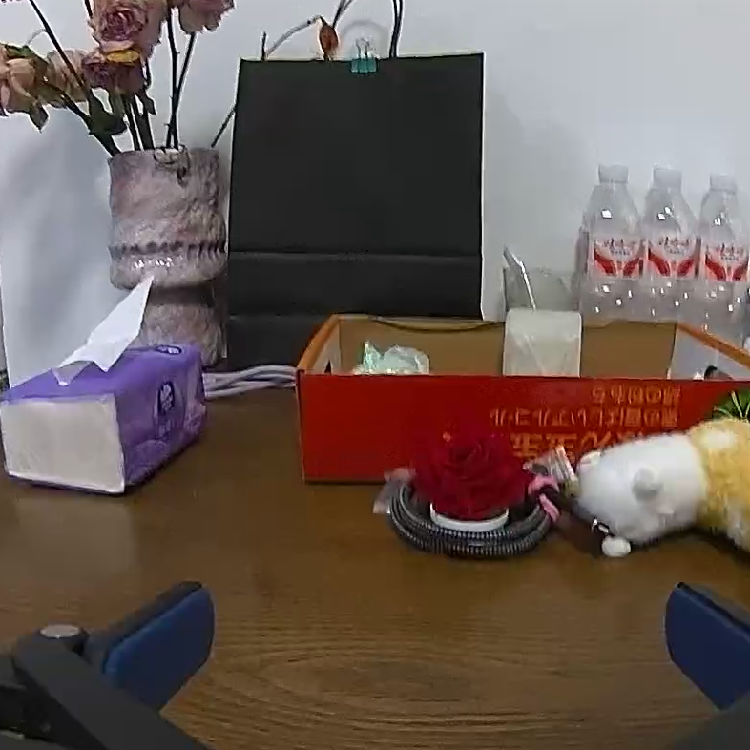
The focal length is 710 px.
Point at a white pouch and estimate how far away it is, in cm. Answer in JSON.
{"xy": [542, 343], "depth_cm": 57.1}
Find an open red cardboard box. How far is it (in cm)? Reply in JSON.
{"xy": [538, 431], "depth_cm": 43.2}
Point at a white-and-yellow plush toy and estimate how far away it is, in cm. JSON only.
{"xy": [709, 486], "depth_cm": 35.4}
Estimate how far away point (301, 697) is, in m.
0.244
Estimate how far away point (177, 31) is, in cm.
59.4
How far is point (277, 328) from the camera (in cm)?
68.7
